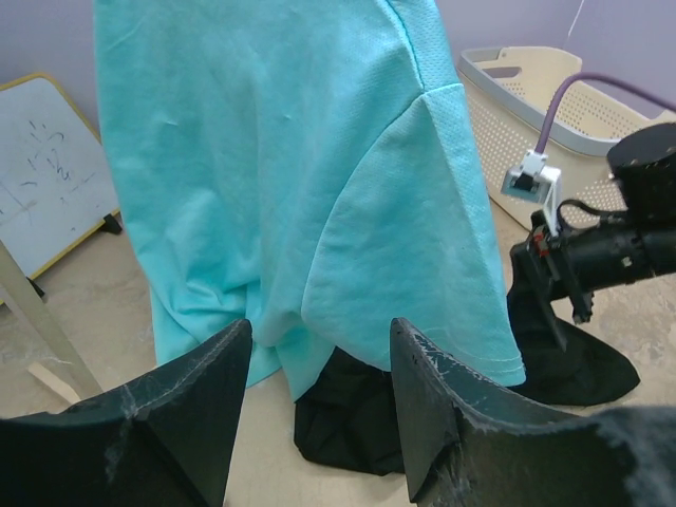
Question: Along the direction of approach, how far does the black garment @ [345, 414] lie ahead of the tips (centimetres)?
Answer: 8.4 cm

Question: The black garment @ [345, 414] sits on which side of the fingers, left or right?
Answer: right

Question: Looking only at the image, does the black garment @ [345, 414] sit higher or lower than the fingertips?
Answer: lower

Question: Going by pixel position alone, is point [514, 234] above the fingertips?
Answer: yes

